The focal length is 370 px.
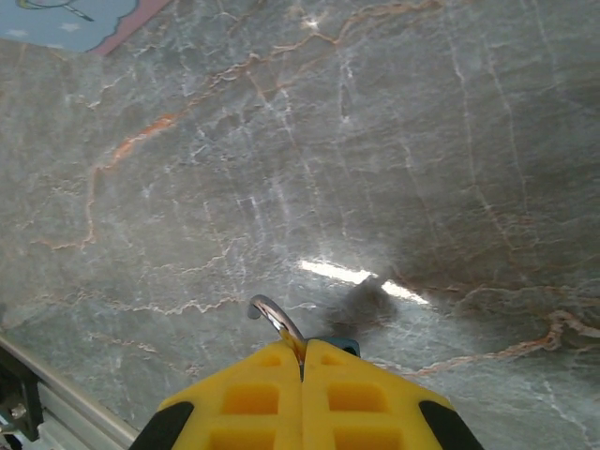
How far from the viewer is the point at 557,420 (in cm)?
9.8

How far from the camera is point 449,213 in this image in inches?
4.03

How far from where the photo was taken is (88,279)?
0.229 meters

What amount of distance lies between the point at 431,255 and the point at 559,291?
3.2 cm

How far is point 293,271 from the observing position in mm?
137

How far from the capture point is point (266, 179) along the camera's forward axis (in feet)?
0.444

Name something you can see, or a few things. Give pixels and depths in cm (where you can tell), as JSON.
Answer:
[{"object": "grey marbled floor", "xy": [450, 141], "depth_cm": 9.9}, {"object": "padlock", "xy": [339, 346]}]

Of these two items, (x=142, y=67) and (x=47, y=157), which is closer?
(x=142, y=67)

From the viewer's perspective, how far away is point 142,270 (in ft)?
0.631

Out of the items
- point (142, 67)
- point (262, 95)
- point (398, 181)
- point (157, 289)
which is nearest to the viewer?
point (398, 181)

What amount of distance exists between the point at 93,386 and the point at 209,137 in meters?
0.218

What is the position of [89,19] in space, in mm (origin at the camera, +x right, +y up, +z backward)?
(-86, 81, -145)

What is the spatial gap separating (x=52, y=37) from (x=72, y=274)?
150 mm

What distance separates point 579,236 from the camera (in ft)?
0.286

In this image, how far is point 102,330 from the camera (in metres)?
0.232

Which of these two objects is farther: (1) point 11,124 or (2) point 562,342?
(1) point 11,124

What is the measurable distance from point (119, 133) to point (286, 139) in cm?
10.1

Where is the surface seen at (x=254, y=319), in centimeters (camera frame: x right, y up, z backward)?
(-2.0, -4.0, -15.2)
